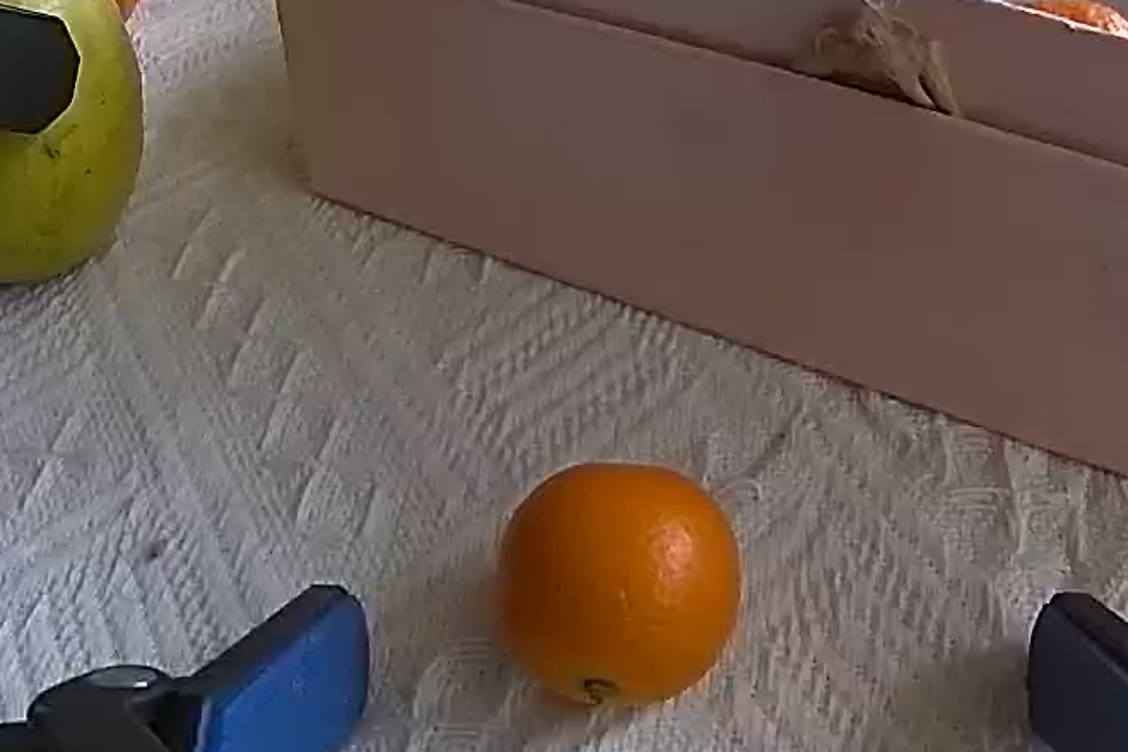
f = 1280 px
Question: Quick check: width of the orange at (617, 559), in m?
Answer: My estimate is 0.028 m.

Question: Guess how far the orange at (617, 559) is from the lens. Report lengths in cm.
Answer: About 14.2 cm.

